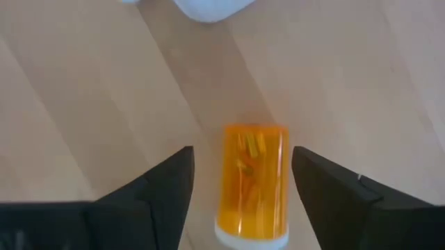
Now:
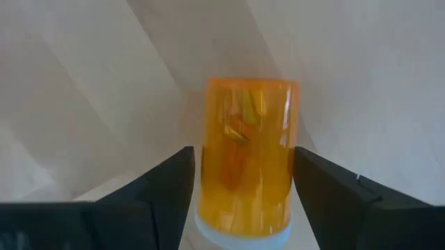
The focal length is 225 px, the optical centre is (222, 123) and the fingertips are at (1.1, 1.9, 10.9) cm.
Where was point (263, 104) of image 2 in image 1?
[263, 143]
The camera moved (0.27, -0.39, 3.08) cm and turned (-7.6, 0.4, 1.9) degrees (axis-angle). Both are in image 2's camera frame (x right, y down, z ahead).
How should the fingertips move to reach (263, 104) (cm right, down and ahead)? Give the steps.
Same point in image 1: (263, 143)
Lens distortion: small
Without the rotation = (263, 143) rotated by (7.6, -0.4, -1.9) degrees = (261, 112)
Disparity in y = 112 - 104 = 8 px, too small to triangulate
Depth ≈ 9.1 cm
Right of the camera = (x - centre x) × depth / focal length = (263 - 222) × 9.1 / 225 = 1.7 cm
Down from the camera = (y - centre y) × depth / focal length = (104 - 123) × 9.1 / 225 = -0.8 cm
Offset = (right, down, depth) - fingertips = (1.7, -0.8, 9.1) - (1.1, 1.9, 10.9) = (0.6, -2.7, -1.8) cm
Is that point where the fingertips would close? no
